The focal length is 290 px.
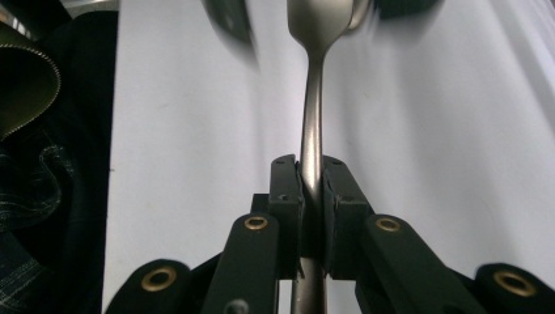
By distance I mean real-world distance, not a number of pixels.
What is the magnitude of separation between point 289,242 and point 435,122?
116 millimetres

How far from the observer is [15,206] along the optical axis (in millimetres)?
208

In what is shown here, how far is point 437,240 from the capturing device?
0.426 ft

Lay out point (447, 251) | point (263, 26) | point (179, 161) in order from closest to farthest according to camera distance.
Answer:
point (447, 251) → point (179, 161) → point (263, 26)

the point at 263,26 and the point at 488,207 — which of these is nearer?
the point at 488,207

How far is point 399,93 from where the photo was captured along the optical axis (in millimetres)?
156

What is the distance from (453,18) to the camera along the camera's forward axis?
0.17m

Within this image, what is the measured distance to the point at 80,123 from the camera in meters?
0.25

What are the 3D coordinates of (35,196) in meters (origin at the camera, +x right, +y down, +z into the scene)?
(-0.190, 0.032, 0.223)

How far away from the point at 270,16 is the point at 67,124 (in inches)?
7.84

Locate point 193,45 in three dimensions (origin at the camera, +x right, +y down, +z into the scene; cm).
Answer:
(-5.3, -7.1, 17.9)

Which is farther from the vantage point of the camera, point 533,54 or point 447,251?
point 533,54

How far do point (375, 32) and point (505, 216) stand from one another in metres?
0.12

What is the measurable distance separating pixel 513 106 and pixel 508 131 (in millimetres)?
15

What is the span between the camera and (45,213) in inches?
8.72

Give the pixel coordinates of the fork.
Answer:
(313, 131)

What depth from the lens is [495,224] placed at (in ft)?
0.43

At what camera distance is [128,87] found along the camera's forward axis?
17.3cm
